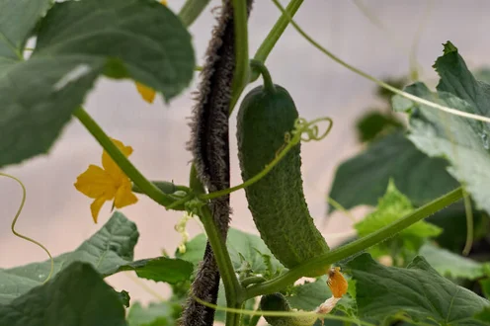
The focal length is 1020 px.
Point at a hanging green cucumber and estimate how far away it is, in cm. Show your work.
Location: (281, 180)
Opposite edges: (261, 67), (308, 275)
Size in the image = sqrt((308 - 261)**2 + (275 - 67)**2) = 213 px
True size ~ 11.0 cm
Distance from the camera = focal length * true size / size in the image = 1020 * 11.0 / 213 = 52.7 cm
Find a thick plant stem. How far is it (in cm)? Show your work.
Location: (355, 245)
Opposite edges: (246, 296), (461, 194)
Size in the image = sqrt((461 - 246)**2 + (296 - 194)**2) = 238 px
True size ~ 12.3 cm
Distance from the camera = focal length * true size / size in the image = 1020 * 12.3 / 238 = 52.7 cm
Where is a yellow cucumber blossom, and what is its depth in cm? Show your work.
Location: (107, 183)
Opposite edges: (93, 219), (122, 143)
Size in the image = sqrt((122 - 93)**2 + (219 - 143)**2) = 81 px
True size ~ 4.4 cm
Distance from the camera = focal length * true size / size in the image = 1020 * 4.4 / 81 = 55.4 cm
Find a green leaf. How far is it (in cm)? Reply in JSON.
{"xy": [414, 294], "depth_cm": 55.6}
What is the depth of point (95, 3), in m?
0.471
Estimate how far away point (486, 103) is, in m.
0.568
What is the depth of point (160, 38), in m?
0.433
